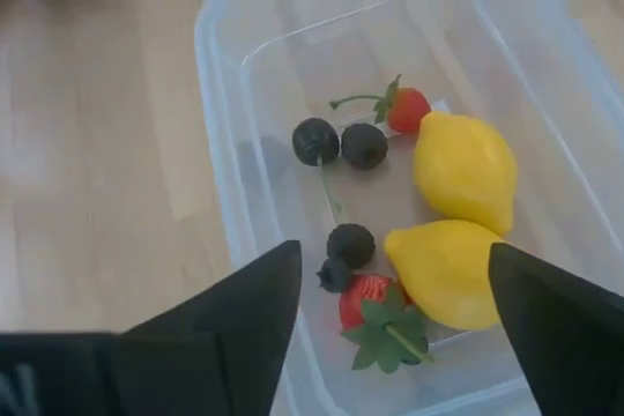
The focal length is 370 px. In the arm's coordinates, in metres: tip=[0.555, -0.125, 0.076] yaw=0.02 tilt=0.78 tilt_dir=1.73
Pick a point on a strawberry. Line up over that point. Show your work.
Strawberry: at (402, 108)
Spot straight below the gripper: (401, 296)
Error right in the picture: about 0.005 m
Error up in the picture: about 0.098 m
Picture right, in the arm's axes = (cos(yaw), sin(yaw)) = (cos(0.02), sin(0.02)) = (1.000, 0.020)
Picture up, in the arm's axes = (-sin(yaw), cos(yaw)) = (-0.020, 1.000)
Move = error right * picture right + error up * picture up = 0.005 * (1.000, 0.020) + 0.098 * (-0.020, 1.000) = (0.003, 0.098) m
Goal = tip + move = (0.555, -0.125) + (0.003, 0.098) = (0.558, -0.027) m
Length of the move = sqrt(0.003^2 + 0.098^2) = 0.098 m
Lined up to begin with (within 0.02 m)? 0.098 >= 0.02, so no
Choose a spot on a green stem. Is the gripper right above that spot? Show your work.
Green stem: at (402, 340)
Spot straight below the gripper: (401, 296)
Error right in the picture: about 0.000 m
Error up in the picture: about -0.017 m
Picture right, in the arm's axes = (cos(yaw), sin(yaw)) = (cos(0.02), sin(0.02)) = (1.000, 0.020)
Picture up, in the arm's axes = (-sin(yaw), cos(yaw)) = (-0.020, 1.000)
Move = error right * picture right + error up * picture up = 0.000 * (1.000, 0.020) + (-0.017) * (-0.020, 1.000) = (0.000, -0.017) m
Goal = tip + move = (0.555, -0.125) + (0.000, -0.017) = (0.555, -0.142) m
Length of the move = sqrt(0.000^2 + (-0.017)^2) = 0.017 m
Lined up (within 0.02 m)? 0.017 < 0.02, so yes
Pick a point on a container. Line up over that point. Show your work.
Container: at (495, 56)
Spot straight below the gripper: (401, 296)
Error right in the picture: about 0.062 m
Error up in the picture: about 0.146 m
Picture right, in the arm's axes = (cos(yaw), sin(yaw)) = (cos(0.02), sin(0.02)) = (1.000, 0.020)
Picture up, in the arm's axes = (-sin(yaw), cos(yaw)) = (-0.020, 1.000)
Move = error right * picture right + error up * picture up = 0.062 * (1.000, 0.020) + 0.146 * (-0.020, 1.000) = (0.059, 0.147) m
Goal = tip + move = (0.555, -0.125) + (0.059, 0.147) = (0.614, 0.022) m
Length of the move = sqrt(0.059^2 + 0.147^2) = 0.158 m
Lined up to begin with (within 0.02 m)? 0.158 >= 0.02, so no
